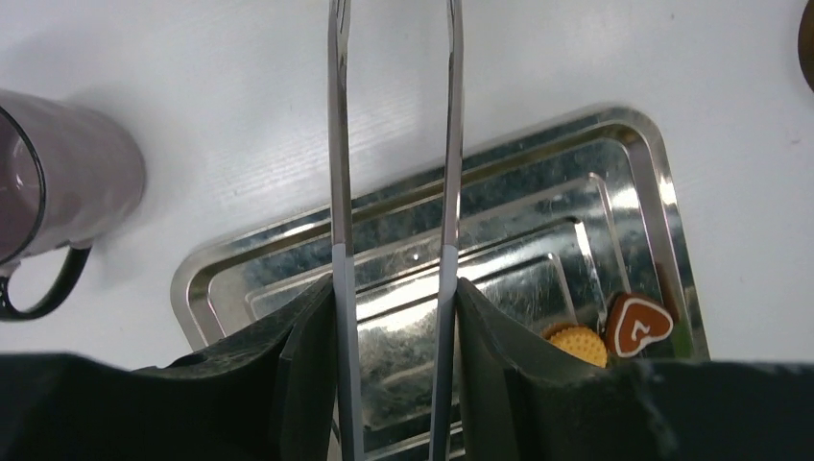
Suppose the gripper slides to the right. Is it moving away from the round orange biscuit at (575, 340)?
A: Yes B: No

B: No

Which lateral direction in the image, right or left, should the brown heart cookie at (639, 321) be shifted to align with the gripper?
A: left B: right

A: left

Does the gripper overshoot the round orange biscuit with its fingertips when it advances 2cm in its pointing direction?
A: Yes B: No

B: No

